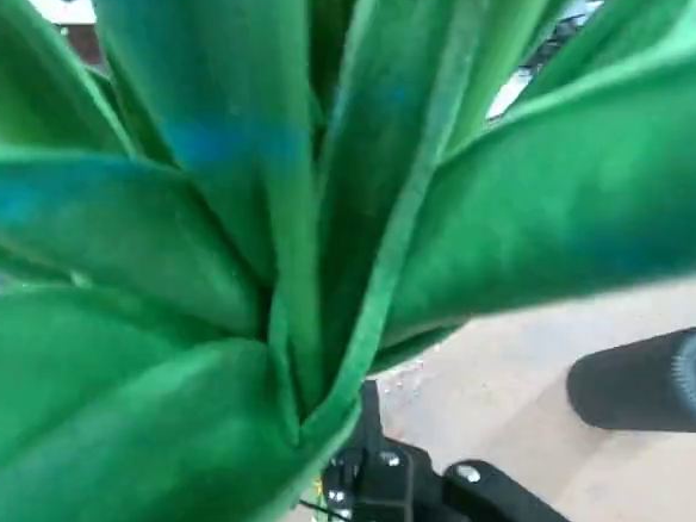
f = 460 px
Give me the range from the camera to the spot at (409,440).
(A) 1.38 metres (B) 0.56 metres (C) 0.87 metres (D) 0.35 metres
B

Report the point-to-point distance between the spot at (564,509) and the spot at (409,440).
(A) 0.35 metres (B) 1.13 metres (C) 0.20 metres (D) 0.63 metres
C

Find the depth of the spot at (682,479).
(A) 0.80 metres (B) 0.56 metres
B

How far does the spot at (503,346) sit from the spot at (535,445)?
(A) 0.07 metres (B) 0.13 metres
B

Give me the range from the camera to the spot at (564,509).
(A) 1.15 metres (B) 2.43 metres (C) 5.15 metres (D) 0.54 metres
D

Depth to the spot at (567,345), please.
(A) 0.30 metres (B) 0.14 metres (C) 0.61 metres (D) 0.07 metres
C

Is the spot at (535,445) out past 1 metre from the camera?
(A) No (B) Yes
A

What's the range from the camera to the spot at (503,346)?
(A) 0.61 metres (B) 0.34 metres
A

